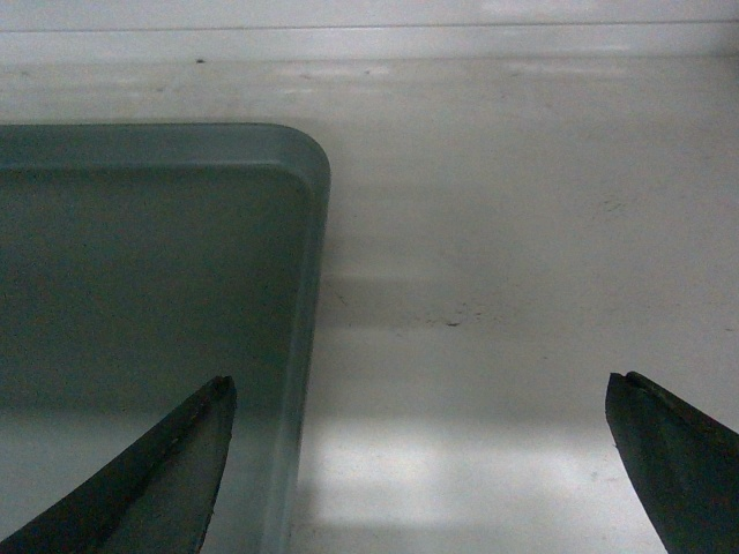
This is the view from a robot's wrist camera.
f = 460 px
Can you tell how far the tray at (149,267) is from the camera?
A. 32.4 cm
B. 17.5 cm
B
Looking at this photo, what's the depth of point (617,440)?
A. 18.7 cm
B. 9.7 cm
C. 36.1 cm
B
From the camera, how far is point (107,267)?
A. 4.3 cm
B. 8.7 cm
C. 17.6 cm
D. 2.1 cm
C
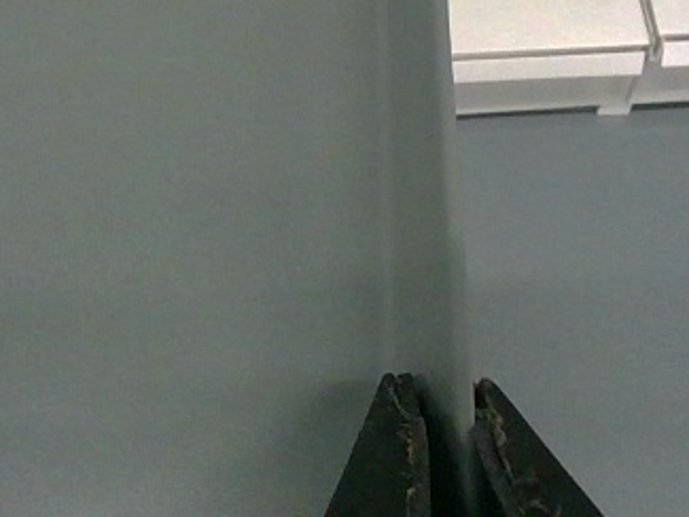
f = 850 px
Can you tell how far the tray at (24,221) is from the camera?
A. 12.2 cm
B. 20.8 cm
A
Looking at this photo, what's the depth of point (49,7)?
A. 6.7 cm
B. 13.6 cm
B
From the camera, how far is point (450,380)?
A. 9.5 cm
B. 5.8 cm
A
